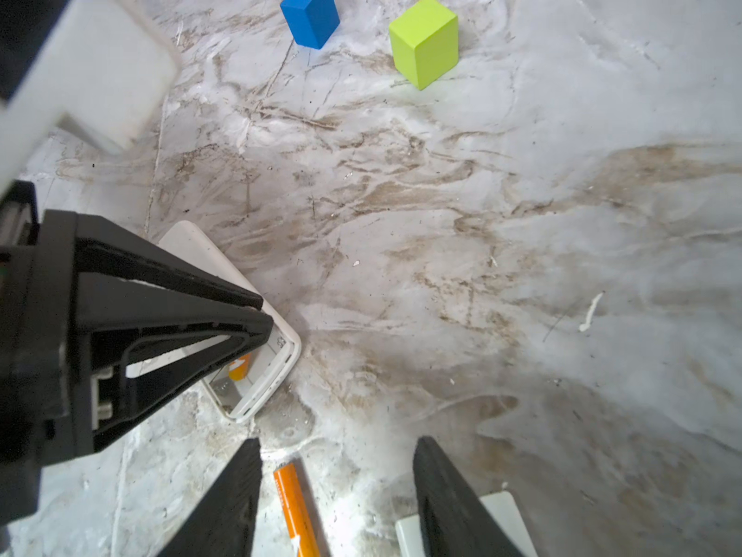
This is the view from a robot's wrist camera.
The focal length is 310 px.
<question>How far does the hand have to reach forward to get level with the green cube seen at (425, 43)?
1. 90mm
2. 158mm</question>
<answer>2</answer>
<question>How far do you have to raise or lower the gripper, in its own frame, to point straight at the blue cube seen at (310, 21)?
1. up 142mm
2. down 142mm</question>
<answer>1</answer>
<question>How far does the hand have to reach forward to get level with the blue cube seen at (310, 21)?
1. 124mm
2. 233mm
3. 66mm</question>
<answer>2</answer>
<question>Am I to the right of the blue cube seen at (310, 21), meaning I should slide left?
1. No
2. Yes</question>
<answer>2</answer>
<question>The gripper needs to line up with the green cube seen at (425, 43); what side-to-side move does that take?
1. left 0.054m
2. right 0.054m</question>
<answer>2</answer>
